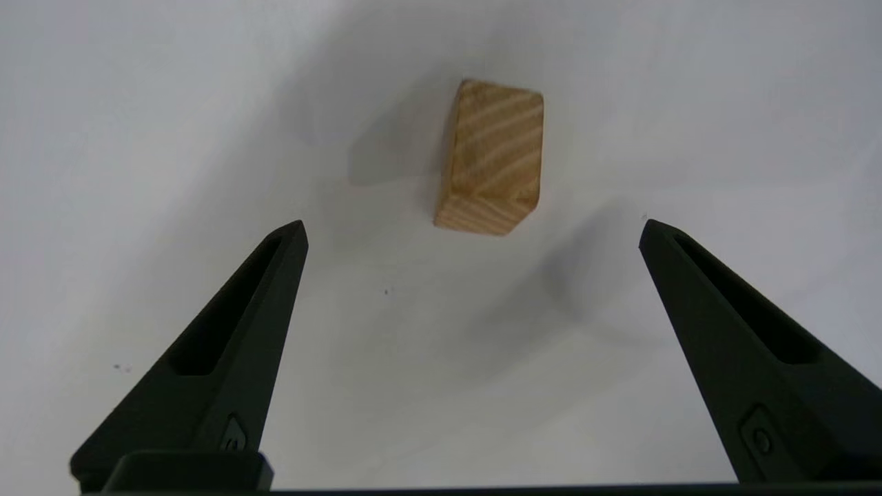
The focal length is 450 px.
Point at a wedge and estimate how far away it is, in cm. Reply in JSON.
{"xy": [493, 158], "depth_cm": 12.3}
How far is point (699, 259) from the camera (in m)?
0.105
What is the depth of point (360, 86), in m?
0.128
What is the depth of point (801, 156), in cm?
14.3
